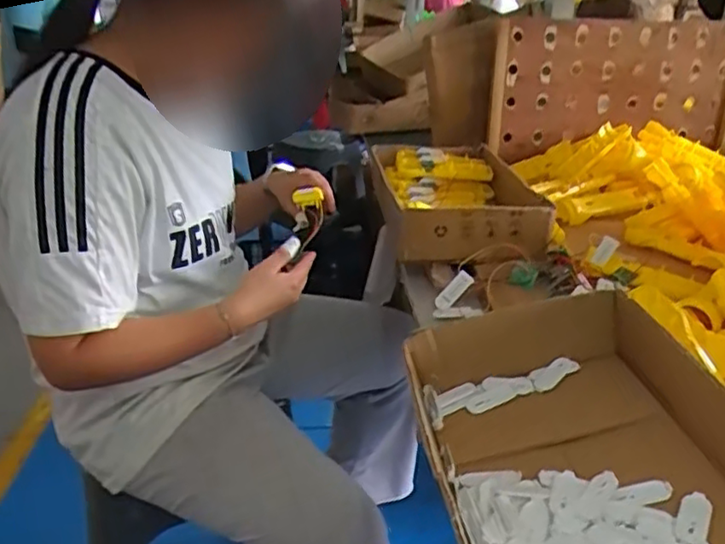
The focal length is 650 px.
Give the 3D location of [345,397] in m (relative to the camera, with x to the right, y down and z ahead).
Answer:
(-0.030, 0.228, 1.177)

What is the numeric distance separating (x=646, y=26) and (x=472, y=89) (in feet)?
1.14

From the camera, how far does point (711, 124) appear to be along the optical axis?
1.33m

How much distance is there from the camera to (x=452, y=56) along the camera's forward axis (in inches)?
50.66

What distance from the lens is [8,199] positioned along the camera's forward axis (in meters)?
0.75

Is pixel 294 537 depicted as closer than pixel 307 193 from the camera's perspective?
Yes

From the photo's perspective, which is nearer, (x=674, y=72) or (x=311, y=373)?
(x=311, y=373)

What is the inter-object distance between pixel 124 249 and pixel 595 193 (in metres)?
0.78

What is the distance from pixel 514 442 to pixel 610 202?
0.66 meters

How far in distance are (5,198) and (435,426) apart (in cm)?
54.6

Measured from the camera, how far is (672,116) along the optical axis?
4.344ft

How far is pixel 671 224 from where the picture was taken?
961 mm

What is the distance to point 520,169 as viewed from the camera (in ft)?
4.08

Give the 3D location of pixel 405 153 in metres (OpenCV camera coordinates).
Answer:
(0.081, -0.223, 1.236)

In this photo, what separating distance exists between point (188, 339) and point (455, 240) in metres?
0.37

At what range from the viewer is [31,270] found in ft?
2.33

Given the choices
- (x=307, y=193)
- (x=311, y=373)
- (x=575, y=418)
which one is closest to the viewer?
(x=575, y=418)

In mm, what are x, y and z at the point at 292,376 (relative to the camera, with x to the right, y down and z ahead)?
(-113, 168, 1044)

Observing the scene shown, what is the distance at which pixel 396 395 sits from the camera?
1.18 meters

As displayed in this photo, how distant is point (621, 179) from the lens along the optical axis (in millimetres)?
1151

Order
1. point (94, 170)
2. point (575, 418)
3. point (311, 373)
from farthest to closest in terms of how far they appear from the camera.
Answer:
1. point (311, 373)
2. point (94, 170)
3. point (575, 418)

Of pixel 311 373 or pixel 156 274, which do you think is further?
pixel 311 373

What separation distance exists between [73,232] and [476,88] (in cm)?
85.7
